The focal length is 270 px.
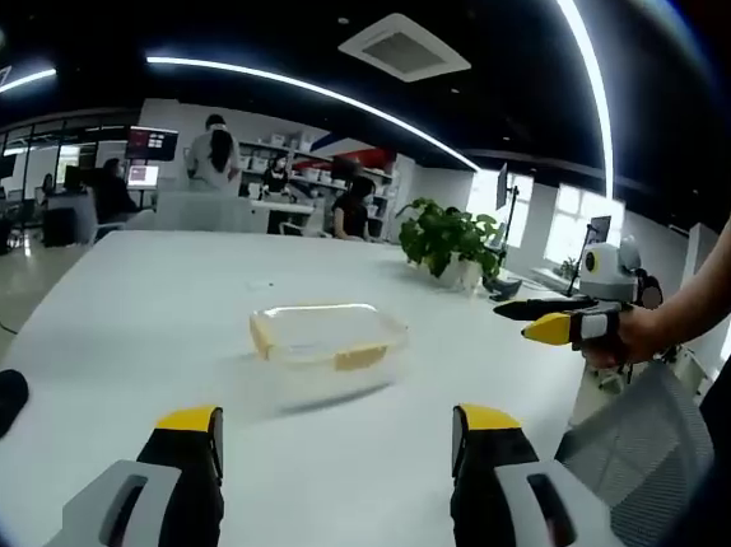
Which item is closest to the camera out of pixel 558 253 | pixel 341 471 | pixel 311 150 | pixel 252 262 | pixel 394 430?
pixel 341 471

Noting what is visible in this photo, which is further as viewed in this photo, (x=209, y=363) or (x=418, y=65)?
(x=418, y=65)

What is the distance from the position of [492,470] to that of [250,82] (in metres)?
5.196

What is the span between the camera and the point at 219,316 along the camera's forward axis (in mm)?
381

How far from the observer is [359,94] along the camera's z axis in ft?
12.061

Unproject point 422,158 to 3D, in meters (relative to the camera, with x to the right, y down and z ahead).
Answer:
(1.497, -2.989, 6.467)

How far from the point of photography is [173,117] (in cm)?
350.3

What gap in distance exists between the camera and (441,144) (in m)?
5.035

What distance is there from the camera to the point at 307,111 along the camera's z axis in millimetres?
4732

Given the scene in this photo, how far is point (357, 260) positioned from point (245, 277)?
0.497 m

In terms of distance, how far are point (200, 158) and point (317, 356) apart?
7.874ft

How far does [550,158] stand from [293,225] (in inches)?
185.07

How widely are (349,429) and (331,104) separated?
542.1 centimetres

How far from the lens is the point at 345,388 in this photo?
0.971ft

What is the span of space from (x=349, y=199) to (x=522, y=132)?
344.2 cm

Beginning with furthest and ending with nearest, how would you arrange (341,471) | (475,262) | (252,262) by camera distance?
(475,262) → (252,262) → (341,471)

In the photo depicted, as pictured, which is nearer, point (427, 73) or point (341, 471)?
point (341, 471)

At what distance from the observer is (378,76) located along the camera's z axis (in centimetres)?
304.3

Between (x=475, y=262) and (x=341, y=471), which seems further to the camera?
(x=475, y=262)

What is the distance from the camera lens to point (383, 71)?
286.2cm

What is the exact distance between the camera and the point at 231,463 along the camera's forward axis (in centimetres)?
15.7

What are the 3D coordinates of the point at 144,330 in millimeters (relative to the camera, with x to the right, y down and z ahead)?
(-309, 78, 278)

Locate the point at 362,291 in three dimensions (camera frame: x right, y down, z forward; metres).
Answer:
(-0.008, 0.045, 0.654)
